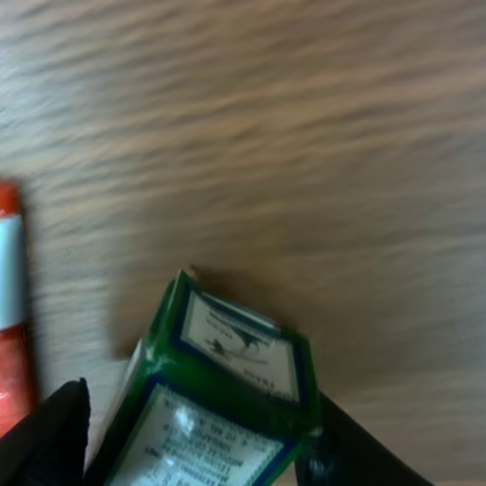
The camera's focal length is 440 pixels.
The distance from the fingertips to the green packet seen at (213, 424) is 3 centimetres.
